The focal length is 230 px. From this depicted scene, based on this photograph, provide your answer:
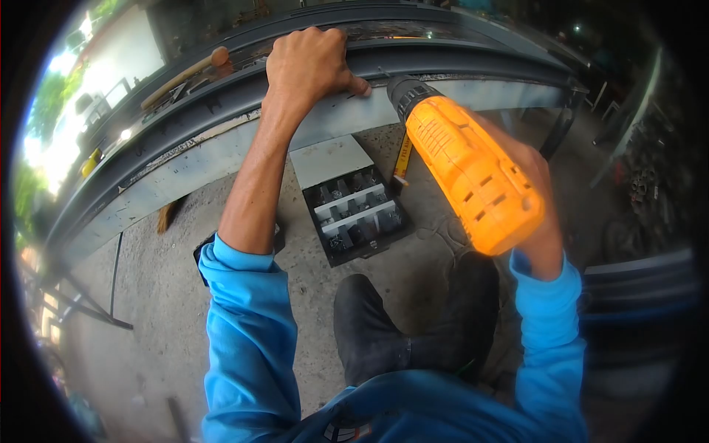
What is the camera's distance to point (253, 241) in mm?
217

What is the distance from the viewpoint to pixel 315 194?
1071 mm

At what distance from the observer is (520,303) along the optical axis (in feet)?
0.711

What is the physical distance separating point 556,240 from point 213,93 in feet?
1.258

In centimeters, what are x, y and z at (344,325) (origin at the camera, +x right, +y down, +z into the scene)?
(-4.7, 28.6, 55.3)

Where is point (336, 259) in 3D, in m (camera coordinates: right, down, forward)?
(-0.100, 0.164, 0.890)

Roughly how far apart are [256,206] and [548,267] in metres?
0.276

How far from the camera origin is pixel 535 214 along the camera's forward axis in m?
0.090

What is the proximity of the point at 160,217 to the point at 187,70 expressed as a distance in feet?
4.272

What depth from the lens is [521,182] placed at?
0.096 meters

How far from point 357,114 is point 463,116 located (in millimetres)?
200

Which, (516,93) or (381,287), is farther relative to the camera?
(381,287)

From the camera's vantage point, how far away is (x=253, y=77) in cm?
21.2

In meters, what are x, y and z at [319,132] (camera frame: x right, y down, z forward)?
(-0.060, -0.122, 0.303)

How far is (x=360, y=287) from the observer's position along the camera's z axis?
0.625 metres

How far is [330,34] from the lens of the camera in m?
0.166

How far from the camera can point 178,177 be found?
25.1 centimetres

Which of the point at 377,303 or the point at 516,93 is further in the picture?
the point at 377,303

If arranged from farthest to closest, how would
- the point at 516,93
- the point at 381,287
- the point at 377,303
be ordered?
1. the point at 381,287
2. the point at 377,303
3. the point at 516,93

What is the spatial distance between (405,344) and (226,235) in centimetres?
46.4

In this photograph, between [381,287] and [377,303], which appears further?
[381,287]

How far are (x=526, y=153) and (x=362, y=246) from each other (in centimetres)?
82.7

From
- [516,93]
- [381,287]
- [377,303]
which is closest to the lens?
[516,93]
